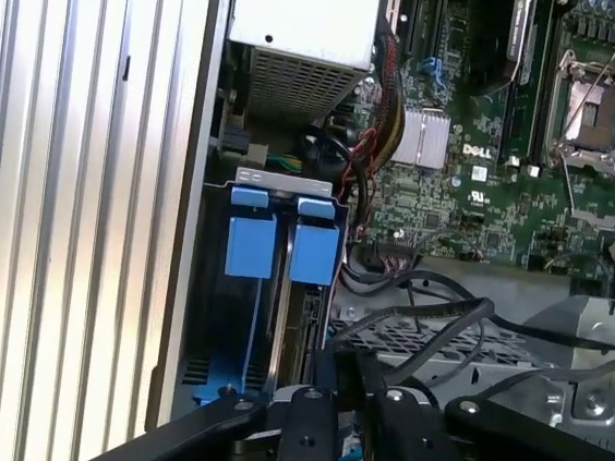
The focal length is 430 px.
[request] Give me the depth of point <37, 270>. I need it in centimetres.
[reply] Close to 32.0 centimetres.
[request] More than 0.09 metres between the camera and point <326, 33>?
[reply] yep
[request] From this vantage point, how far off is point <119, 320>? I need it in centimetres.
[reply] Its depth is about 33.3 centimetres.
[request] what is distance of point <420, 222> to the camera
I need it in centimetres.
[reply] Point <420, 222> sits about 35.1 centimetres away.
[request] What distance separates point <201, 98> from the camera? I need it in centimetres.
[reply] Estimated at 17.6 centimetres.
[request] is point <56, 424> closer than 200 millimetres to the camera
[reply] nope
